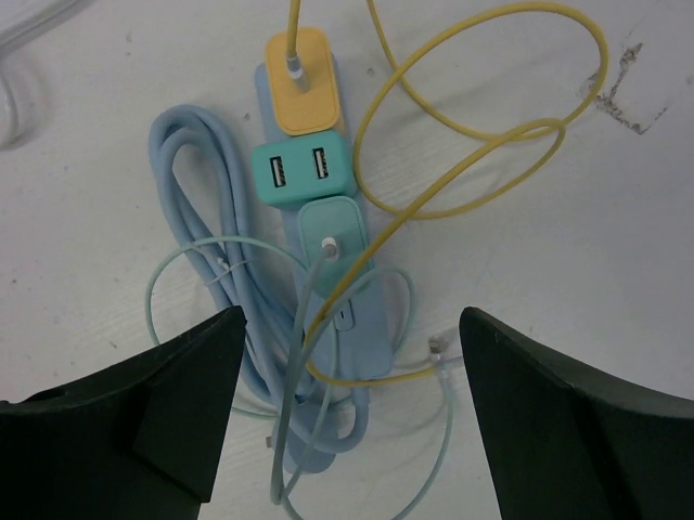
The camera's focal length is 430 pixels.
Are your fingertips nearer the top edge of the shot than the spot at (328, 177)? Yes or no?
No.

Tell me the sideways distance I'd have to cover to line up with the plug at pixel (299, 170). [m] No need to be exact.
Close to 0.02m left.

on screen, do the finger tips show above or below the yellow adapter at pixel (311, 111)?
In the photo, the finger tips are below the yellow adapter at pixel (311, 111).

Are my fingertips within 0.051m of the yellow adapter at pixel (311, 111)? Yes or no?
No.

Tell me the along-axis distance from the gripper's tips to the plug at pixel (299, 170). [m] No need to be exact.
About 0.06m, forward only.

